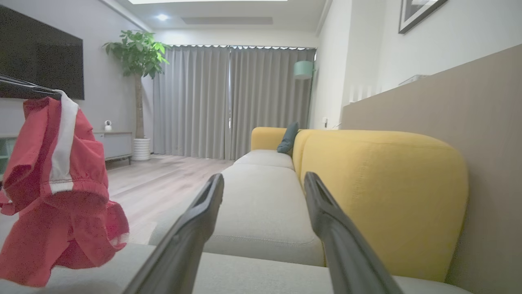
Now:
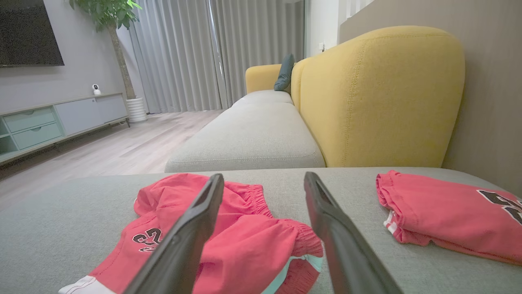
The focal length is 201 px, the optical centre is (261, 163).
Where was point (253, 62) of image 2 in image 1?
[261, 122]
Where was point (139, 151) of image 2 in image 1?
[132, 194]
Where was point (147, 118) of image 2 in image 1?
[149, 158]
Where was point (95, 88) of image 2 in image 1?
[107, 124]
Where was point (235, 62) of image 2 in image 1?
[244, 120]
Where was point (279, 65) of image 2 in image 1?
[284, 129]
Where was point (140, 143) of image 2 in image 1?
[135, 185]
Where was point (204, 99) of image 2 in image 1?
[209, 147]
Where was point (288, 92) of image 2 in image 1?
[290, 156]
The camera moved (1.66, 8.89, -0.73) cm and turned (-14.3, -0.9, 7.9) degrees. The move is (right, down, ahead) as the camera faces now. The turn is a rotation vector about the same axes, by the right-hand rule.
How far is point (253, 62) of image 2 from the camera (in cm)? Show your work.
Match in image 1: (261, 122)
Lens distortion: small
Corrected for the turn = (261, 122) rotated by (14.3, 0.9, -7.9) degrees = (254, 66)
Parallax in y = 66 - 62 = 4 px, too small to triangulate
Depth by eye ≈ 349.6 cm
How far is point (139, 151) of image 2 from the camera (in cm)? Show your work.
Match in image 1: (132, 194)
Lens distortion: small
Corrected for the turn = (132, 194) rotated by (14.3, 0.9, -7.9) degrees = (141, 160)
Parallax in y = 160 - 151 = 9 px, too small to triangulate
Depth by eye ≈ 185.2 cm
